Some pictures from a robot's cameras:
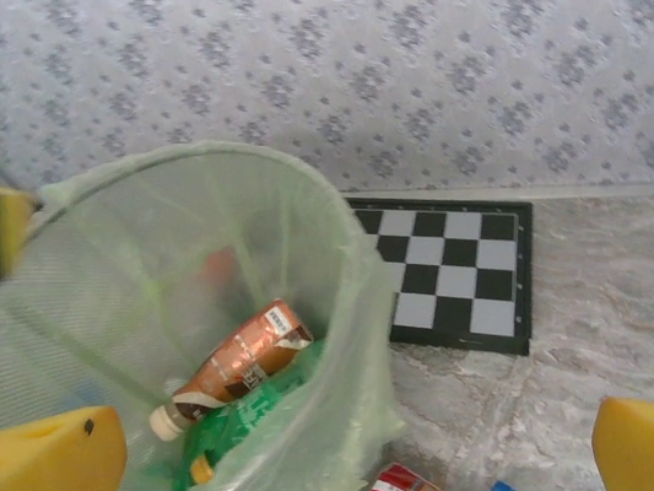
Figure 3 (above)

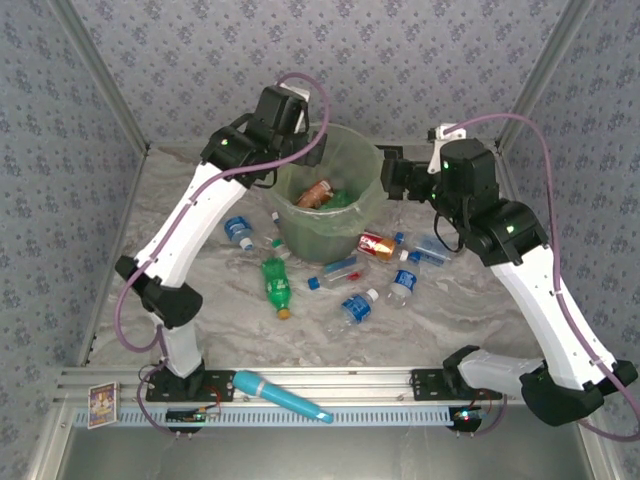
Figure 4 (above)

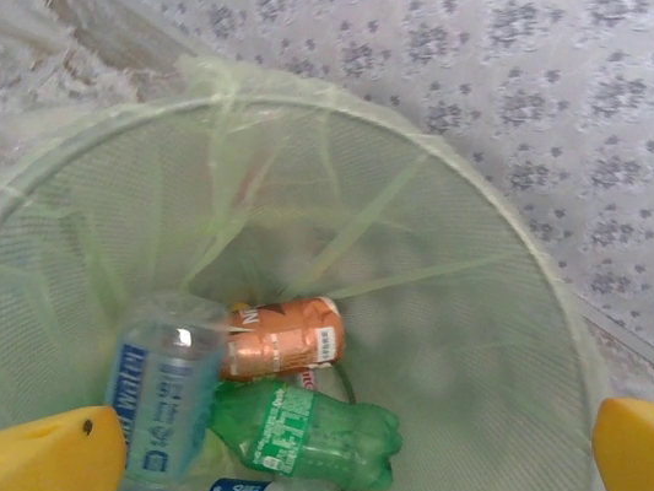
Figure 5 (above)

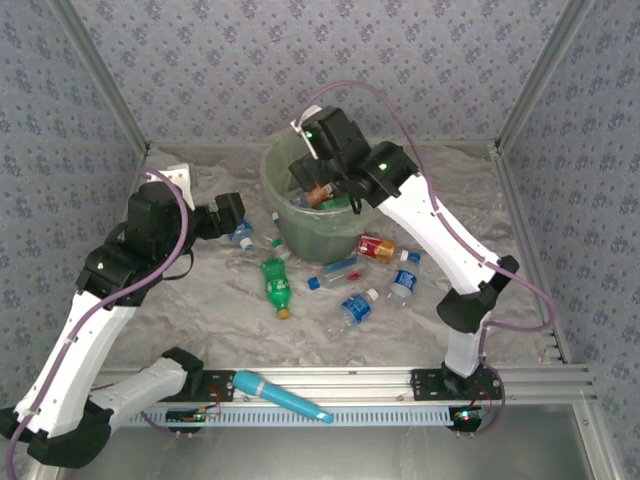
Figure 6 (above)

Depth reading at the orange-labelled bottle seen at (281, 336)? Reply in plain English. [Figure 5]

I'd say 357 millimetres.

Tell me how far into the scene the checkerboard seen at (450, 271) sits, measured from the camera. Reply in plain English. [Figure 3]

Depth: 525 millimetres.

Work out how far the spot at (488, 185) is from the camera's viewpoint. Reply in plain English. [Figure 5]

Approximately 245 millimetres.

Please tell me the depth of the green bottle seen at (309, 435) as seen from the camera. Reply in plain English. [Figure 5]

Its depth is about 329 millimetres.

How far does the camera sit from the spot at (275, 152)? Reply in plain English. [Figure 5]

It's roughly 250 millimetres from the lens.

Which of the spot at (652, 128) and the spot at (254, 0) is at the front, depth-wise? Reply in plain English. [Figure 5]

Should be the spot at (652, 128).

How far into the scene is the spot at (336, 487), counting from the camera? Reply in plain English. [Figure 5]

That's 339 millimetres.

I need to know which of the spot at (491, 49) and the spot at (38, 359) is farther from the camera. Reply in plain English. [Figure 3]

That's the spot at (491, 49).

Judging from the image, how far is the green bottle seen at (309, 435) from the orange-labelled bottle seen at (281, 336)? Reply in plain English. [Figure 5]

About 72 millimetres.

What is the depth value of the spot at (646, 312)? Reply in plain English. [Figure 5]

About 583 millimetres from the camera.

